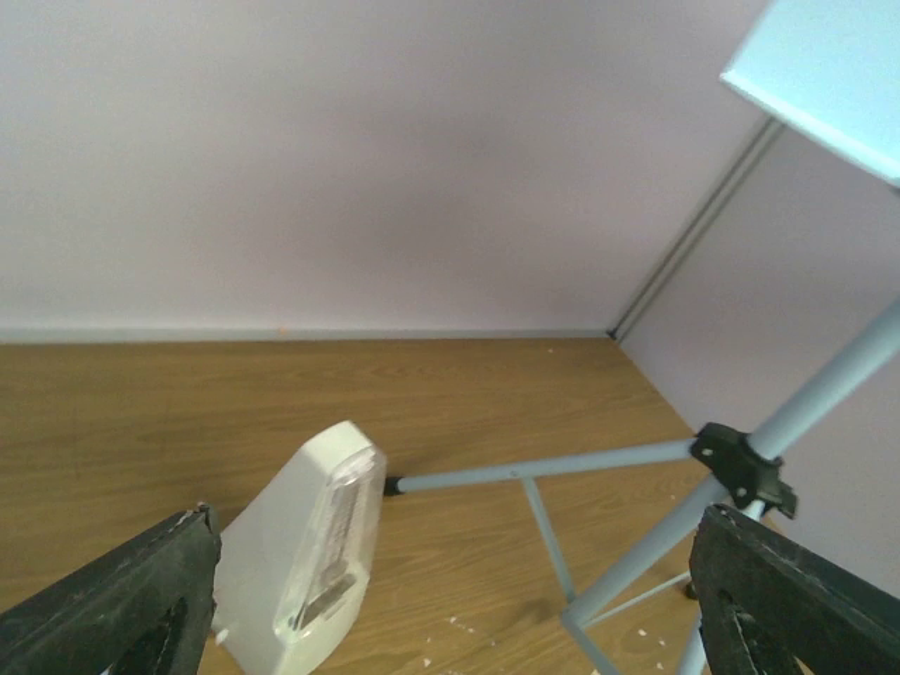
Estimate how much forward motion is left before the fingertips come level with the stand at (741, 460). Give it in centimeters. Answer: That'd be 20.7 centimeters.
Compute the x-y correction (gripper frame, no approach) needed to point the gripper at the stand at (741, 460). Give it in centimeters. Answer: Move 18.3 centimeters to the right and 14.2 centimeters down.
